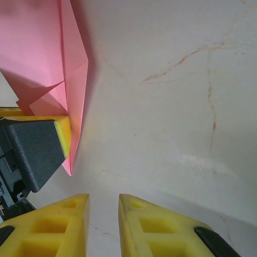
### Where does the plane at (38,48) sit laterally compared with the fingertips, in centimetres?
left by 5.1 cm

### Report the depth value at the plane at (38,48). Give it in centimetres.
16.2 cm

